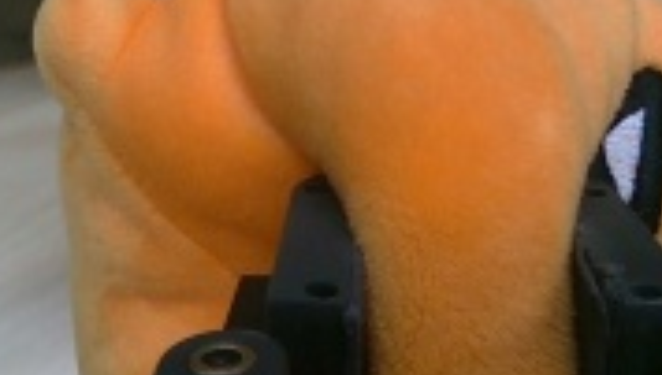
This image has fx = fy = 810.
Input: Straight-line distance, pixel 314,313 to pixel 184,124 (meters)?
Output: Straight line: 0.045 m.
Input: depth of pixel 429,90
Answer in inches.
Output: Looks like 3.6 in.
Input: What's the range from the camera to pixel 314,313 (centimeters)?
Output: About 7.7 cm.
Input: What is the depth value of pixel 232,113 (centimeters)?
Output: Around 11.1 cm.
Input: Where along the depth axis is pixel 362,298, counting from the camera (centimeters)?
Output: 8.3 cm.
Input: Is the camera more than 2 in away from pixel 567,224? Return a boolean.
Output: true
